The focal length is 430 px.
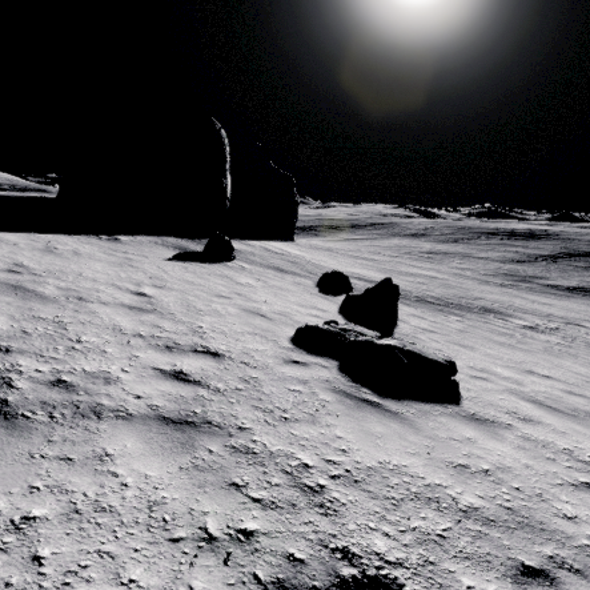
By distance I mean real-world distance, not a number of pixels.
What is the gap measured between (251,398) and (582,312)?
25192mm

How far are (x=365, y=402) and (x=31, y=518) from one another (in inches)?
155

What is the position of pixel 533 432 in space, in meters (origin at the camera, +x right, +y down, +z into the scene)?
(3.52, 2.03, 6.11)

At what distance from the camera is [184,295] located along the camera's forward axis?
9.59m

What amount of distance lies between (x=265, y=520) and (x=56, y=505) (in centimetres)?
138

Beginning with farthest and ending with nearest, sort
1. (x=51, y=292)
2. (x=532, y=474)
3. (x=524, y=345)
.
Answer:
(x=524, y=345) > (x=51, y=292) > (x=532, y=474)

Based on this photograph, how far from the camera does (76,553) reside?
2.50 meters

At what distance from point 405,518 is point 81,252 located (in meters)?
11.1

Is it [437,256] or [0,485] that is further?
[437,256]

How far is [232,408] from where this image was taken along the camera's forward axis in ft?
15.4

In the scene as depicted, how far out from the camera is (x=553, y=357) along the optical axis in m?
12.9

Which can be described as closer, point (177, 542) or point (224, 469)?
point (177, 542)

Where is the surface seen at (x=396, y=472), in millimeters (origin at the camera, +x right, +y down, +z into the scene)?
(992, 1724, 4086)

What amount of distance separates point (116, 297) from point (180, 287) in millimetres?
2214

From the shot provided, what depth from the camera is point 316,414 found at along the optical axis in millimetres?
4985

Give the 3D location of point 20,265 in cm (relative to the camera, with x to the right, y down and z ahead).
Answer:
(-560, -59, 900)

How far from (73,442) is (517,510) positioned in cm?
396

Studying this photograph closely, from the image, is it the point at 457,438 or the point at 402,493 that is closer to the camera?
the point at 402,493

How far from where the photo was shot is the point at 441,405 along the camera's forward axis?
630cm

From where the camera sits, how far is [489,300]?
925 inches

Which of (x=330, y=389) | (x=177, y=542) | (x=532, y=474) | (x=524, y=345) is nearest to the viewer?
(x=177, y=542)

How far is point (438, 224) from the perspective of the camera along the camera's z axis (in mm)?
77342

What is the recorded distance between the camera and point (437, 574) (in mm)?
2881
